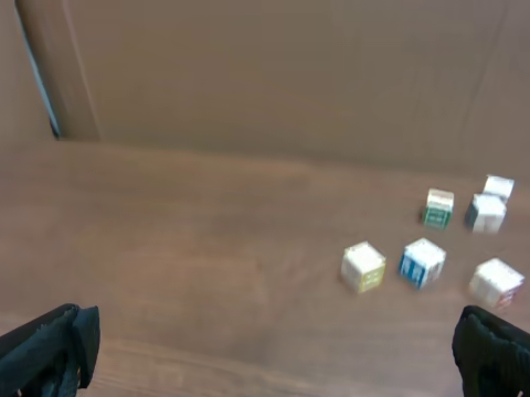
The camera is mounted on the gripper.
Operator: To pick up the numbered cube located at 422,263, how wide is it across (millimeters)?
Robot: 41 millimeters
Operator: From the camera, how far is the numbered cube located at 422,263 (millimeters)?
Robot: 359 millimeters
